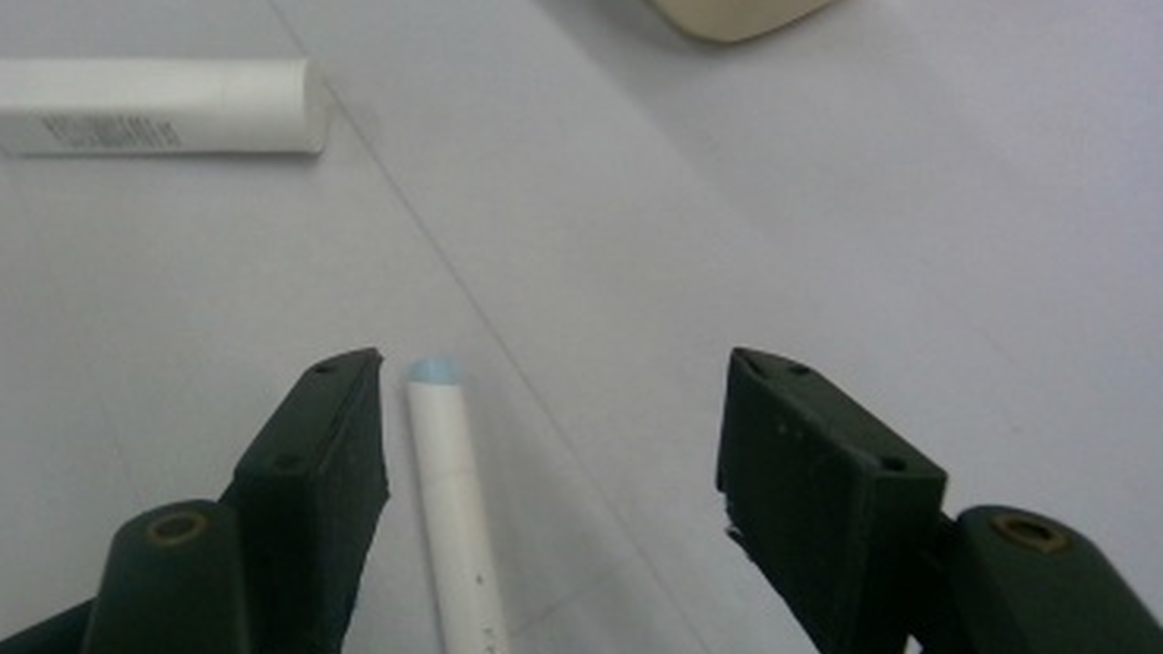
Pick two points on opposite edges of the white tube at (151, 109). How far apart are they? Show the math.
True size: about 2.3 cm
Edge pixels: (151, 61), (151, 153)
Size in pixels = 153 - 61 = 92 px
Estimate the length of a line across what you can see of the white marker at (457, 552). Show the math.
True size: about 1.3 cm
Edge pixels: (430, 557), (489, 547)
Size in pixels = sqrt((489 - 430)^2 + (557 - 547)^2) = 60 px
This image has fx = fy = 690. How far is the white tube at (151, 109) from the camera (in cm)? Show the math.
Distance from the camera = focal length * true size / size in pixels = 690 * 2.3 / 92 = 17.2 cm
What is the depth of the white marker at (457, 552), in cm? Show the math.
Distance from the camera = focal length * true size / size in pixels = 690 * 1.3 / 60 = 14.9 cm
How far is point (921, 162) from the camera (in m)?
0.20
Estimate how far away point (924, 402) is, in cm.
16.7
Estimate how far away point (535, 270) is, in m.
0.18
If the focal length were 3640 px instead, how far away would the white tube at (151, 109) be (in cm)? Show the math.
Distance from the camera = focal length * true size / size in pixels = 3640 * 2.3 / 92 = 91.0 cm
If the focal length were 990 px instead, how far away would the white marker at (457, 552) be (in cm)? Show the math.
Distance from the camera = focal length * true size / size in pixels = 990 * 1.3 / 60 = 21.4 cm
